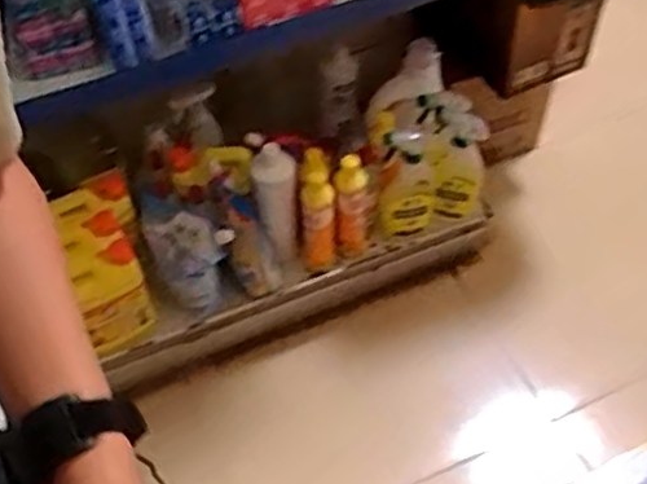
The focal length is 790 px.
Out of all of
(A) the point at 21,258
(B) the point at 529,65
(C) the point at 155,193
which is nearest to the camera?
(A) the point at 21,258

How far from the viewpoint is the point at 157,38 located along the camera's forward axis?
3.525 ft

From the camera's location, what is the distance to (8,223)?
0.466 meters

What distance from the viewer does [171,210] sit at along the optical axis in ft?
4.371

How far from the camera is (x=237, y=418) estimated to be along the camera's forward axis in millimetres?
1573

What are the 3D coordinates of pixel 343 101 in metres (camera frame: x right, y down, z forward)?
(0.037, -0.265, 1.521)

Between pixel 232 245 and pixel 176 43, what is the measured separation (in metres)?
0.365

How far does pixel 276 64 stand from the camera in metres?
1.409

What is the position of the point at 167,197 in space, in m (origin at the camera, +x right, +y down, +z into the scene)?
(-0.266, -0.075, 1.345)

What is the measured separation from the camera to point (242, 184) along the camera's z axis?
1.374m

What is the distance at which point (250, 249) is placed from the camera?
1.306 metres

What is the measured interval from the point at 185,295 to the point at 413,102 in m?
0.530

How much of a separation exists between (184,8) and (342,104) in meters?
0.508

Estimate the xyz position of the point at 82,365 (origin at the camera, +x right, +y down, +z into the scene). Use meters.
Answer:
(-0.134, 0.068, 0.430)

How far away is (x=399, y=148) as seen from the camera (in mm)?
1396

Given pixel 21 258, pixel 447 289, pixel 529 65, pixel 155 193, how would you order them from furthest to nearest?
pixel 447 289
pixel 529 65
pixel 155 193
pixel 21 258

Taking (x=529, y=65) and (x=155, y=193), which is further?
(x=529, y=65)

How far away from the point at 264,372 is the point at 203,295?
283 millimetres

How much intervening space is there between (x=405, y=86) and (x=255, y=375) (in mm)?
638

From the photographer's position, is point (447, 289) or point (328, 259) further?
point (447, 289)

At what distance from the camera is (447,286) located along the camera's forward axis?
169.2 centimetres

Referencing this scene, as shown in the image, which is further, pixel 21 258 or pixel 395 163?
pixel 395 163

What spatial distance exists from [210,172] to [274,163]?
122 millimetres
